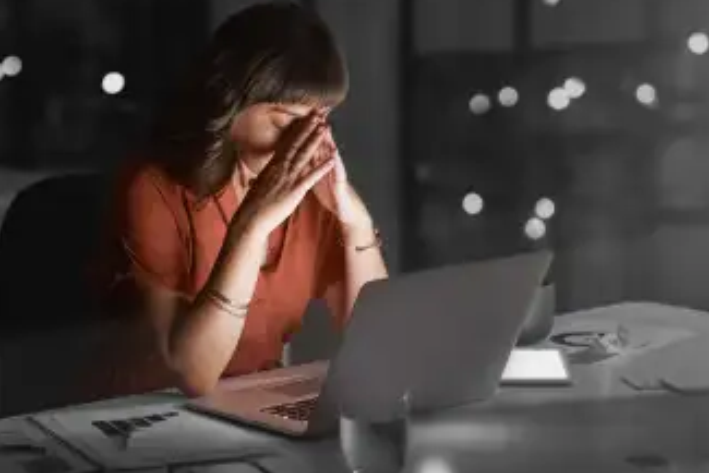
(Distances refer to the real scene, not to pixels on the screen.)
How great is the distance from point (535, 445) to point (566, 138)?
320cm

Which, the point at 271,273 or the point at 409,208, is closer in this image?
the point at 271,273

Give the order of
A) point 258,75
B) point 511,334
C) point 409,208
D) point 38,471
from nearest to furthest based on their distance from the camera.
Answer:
point 38,471 < point 511,334 < point 258,75 < point 409,208

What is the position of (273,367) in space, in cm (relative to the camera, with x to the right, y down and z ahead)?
(-11, 17, 205)

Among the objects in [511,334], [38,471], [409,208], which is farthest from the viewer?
[409,208]

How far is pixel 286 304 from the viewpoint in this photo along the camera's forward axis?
6.86 ft

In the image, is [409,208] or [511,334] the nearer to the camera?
[511,334]

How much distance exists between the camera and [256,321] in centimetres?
205

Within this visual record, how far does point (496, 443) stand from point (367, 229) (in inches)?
23.2

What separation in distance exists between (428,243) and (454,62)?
1.75ft

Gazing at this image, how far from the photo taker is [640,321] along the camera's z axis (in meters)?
2.16

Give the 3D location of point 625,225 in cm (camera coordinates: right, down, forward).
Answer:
(79, -3, 457)

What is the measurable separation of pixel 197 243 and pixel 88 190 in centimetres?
17

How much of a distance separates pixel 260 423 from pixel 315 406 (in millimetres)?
60

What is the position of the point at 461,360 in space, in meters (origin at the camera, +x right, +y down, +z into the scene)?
(0.11, 0.13, 1.67)

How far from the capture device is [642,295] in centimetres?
425

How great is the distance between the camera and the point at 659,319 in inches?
85.7

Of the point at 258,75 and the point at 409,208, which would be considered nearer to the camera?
the point at 258,75

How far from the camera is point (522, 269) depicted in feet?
5.45

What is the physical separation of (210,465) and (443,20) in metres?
3.15

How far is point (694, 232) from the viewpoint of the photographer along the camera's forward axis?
14.9 ft

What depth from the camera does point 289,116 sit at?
2011 mm

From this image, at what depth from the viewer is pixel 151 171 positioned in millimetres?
2009
